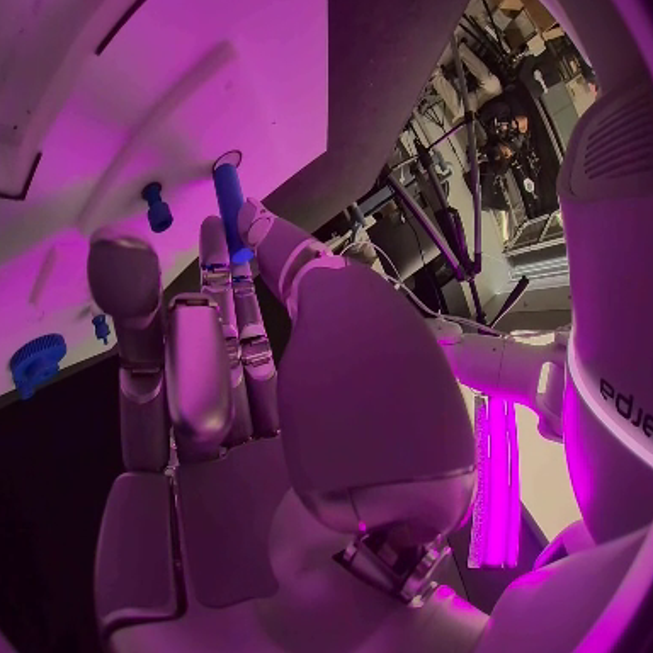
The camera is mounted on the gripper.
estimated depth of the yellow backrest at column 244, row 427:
Can't see any yellow backrest
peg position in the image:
column 230, row 201
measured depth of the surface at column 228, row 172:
12 cm
